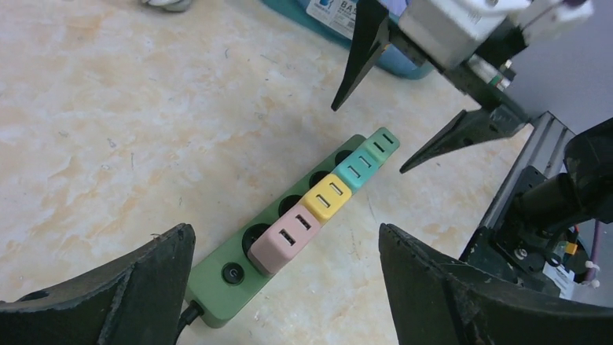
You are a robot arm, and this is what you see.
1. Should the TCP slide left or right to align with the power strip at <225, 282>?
Should be left.
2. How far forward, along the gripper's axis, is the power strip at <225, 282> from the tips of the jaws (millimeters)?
Roughly 25 millimeters ahead of the tips.
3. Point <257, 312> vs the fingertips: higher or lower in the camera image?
Point <257, 312> is lower in the camera image.
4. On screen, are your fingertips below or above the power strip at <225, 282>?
The fingertips appear above the power strip at <225, 282> in the picture.
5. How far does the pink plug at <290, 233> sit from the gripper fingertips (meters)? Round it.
It's 0.08 meters.
